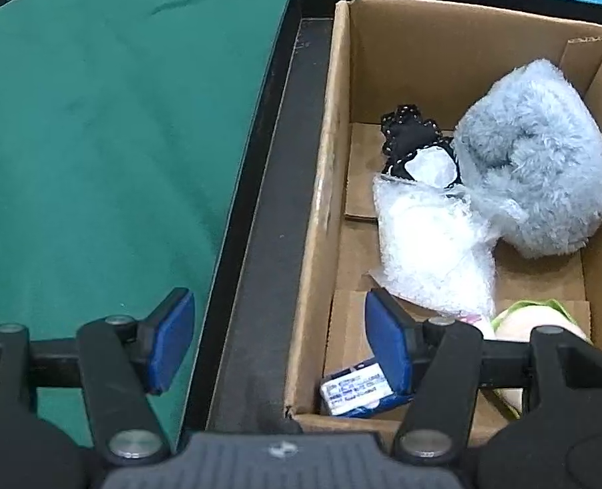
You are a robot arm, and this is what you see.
Can you tell how far the spot at pixel (273, 9) is from the camera, in cm? A rough figure will do.
Answer:
38 cm
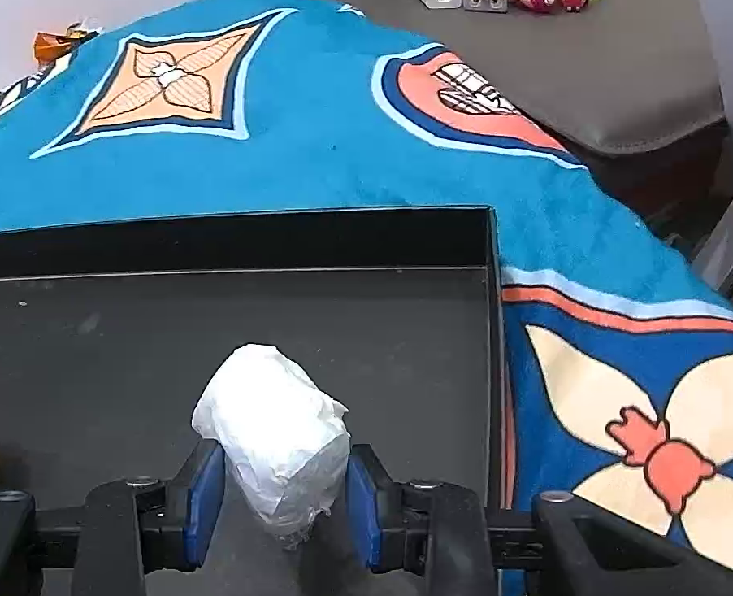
Can you tell how far the spot at pixel (501, 414) is from the camera, in cm? A rough figure will do.
Answer:
18 cm
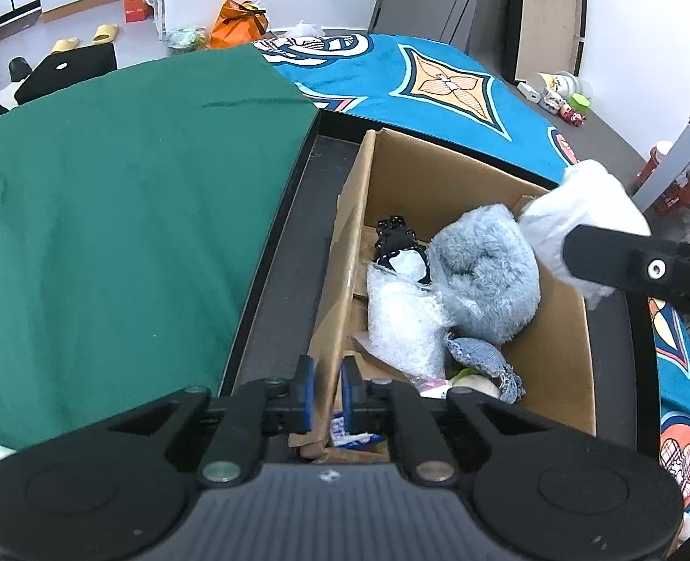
Can you tell how far the spot at pixel (162, 264) is from the camera, in cm? A rough figure will do.
Answer:
26 cm
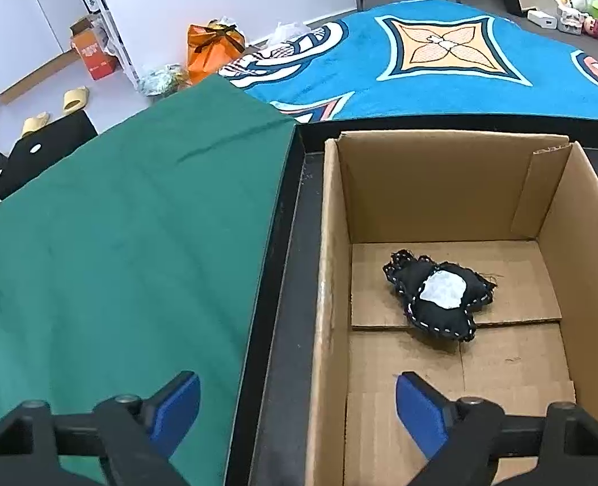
Can you tell how far the spot at pixel (160, 210) is from the camera, in cm? A rough figure will do.
Answer:
40 cm
